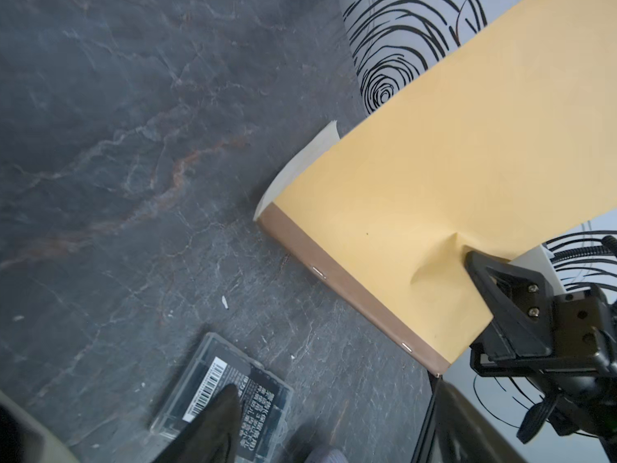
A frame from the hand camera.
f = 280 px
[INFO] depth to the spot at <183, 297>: 0.187 m
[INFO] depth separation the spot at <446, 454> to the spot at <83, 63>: 0.089 m
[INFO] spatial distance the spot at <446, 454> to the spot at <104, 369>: 0.162 m
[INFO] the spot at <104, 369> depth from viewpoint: 0.151 m
